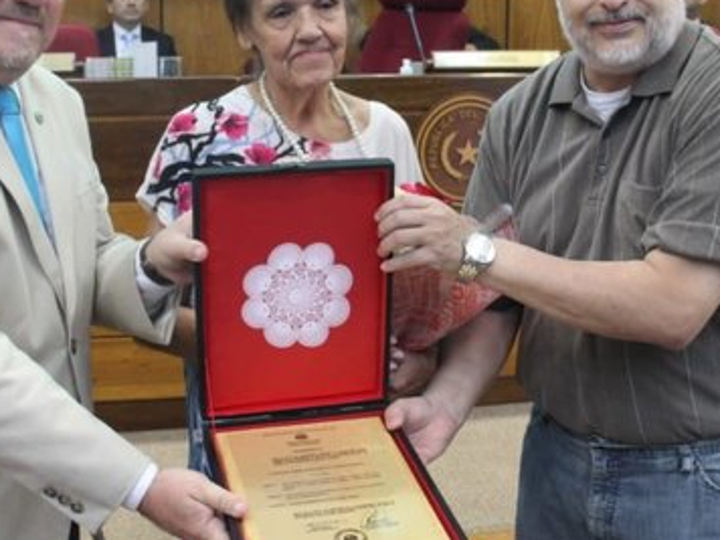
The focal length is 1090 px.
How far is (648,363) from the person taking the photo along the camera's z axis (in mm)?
1343

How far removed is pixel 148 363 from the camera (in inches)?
114

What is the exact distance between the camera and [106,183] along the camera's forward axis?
2883 millimetres

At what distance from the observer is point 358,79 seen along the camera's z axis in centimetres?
292

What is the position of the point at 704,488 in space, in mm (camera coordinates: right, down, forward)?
(409, 259, 1337)

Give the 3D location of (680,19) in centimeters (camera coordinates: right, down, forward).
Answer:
(38, -30, 132)

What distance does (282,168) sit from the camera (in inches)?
48.3

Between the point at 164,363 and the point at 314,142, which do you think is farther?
the point at 164,363

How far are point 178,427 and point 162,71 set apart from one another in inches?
51.2

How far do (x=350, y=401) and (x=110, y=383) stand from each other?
64.3 inches

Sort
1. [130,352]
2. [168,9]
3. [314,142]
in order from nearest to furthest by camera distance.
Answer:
1. [314,142]
2. [130,352]
3. [168,9]

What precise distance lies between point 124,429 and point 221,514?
71.7 inches

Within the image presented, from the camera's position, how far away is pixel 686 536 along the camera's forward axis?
134 centimetres

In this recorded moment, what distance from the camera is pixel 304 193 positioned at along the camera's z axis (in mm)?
1261

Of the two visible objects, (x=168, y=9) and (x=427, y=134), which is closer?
(x=427, y=134)

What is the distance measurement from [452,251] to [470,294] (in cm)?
18

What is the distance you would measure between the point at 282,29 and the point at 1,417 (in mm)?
693

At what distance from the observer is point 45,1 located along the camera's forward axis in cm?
122

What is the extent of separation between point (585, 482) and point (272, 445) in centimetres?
41

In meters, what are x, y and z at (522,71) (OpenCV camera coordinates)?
(0.46, -0.57, 3.11)

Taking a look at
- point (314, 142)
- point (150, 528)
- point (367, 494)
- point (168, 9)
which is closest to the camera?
point (367, 494)

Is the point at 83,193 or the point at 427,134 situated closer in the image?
the point at 83,193

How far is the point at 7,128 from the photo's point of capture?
128 centimetres
